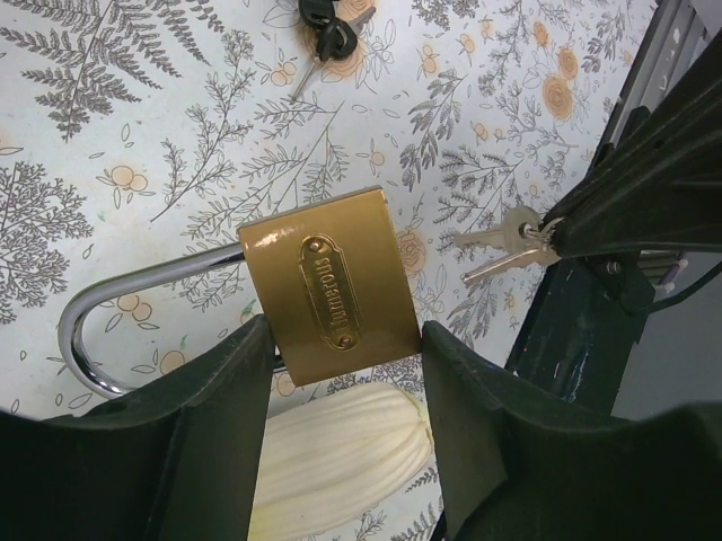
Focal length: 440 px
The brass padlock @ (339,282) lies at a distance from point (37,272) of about 15 centimeters.
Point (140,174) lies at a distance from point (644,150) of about 21 centimeters.
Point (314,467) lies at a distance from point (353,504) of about 3 centimeters.
